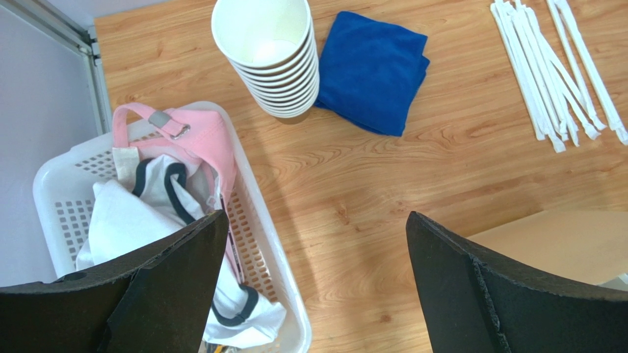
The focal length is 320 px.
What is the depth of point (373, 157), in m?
0.51
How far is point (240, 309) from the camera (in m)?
0.41
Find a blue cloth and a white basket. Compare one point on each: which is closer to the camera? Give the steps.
Blue cloth: pixel (374, 63), depth ≈ 49.2 cm
White basket: pixel (68, 174), depth ≈ 41.9 cm
Depths: 41.9 < 49.2
Closer to the camera: white basket
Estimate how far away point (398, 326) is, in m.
0.49
